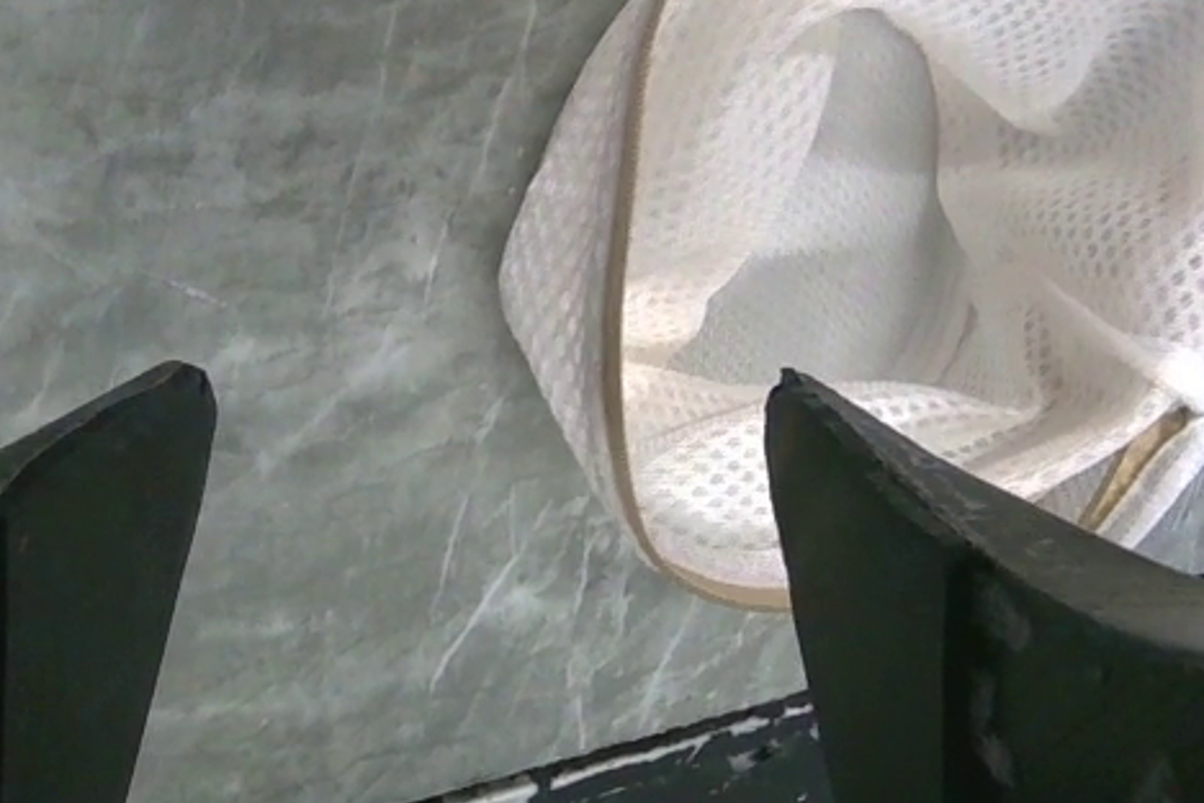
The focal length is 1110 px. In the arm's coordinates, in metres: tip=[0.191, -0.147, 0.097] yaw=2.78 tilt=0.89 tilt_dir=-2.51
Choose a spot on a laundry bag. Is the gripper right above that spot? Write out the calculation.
Laundry bag: at (937, 173)
Spot straight below the gripper: (250, 274)
Error right in the image ≈ 0.204 m
Error up in the image ≈ 0.011 m
Image right, in the arm's axes = (cos(yaw), sin(yaw)) = (cos(2.78), sin(2.78)) = (-0.935, 0.354)
Image up, in the arm's axes = (-sin(yaw), cos(yaw)) = (-0.354, -0.935)
Move = error right × image right + error up × image up = 0.204 × (-0.935, 0.354) + 0.011 × (-0.354, -0.935) = (-0.195, 0.062) m
Target = tip + move = (0.191, -0.147) + (-0.195, 0.062) = (-0.004, -0.085) m
Distance to move = √((-0.195)² + 0.062²) = 0.205 m
Lined up (within 0.02 m)? 0.205 ≥ 0.02, so no
